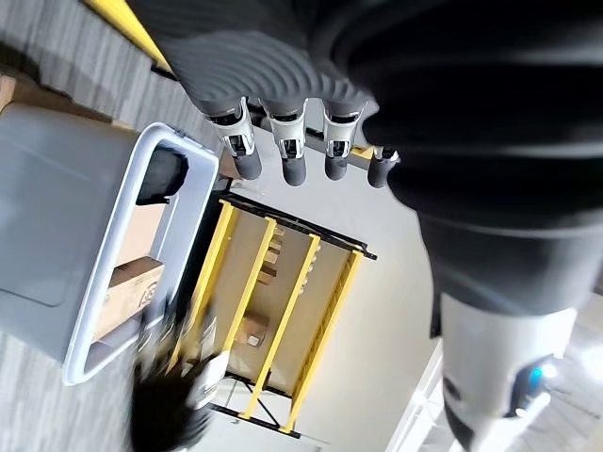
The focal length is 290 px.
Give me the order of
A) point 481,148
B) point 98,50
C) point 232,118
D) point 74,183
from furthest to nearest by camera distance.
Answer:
point 98,50 > point 74,183 > point 232,118 > point 481,148

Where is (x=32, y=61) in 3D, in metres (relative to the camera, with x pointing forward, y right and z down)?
(0.677, -0.638, -0.423)

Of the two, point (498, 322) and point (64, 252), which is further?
point (64, 252)

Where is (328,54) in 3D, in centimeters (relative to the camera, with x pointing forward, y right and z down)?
(6.2, 0.4, -4.0)

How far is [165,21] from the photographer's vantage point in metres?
0.070

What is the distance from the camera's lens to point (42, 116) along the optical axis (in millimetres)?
475

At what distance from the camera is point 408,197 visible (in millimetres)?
64

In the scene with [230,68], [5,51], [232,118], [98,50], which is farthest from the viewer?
[98,50]

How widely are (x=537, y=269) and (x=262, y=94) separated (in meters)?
0.086

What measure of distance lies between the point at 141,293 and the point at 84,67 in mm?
647

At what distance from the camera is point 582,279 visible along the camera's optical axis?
0.171 ft

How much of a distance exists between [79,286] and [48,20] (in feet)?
2.189

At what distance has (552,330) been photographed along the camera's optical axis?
0.057 metres

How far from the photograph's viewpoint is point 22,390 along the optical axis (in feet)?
3.202

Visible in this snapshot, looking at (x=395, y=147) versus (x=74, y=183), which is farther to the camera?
(x=74, y=183)

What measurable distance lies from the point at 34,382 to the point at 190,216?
2.899 ft

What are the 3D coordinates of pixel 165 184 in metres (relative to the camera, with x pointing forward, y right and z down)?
(0.659, -0.317, -0.133)

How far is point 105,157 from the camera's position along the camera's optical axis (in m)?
0.462

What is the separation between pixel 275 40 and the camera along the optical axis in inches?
2.73

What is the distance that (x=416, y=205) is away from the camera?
0.207ft

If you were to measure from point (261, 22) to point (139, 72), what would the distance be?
3.925 feet

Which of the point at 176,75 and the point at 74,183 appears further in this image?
the point at 74,183

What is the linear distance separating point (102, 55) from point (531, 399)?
1152 millimetres
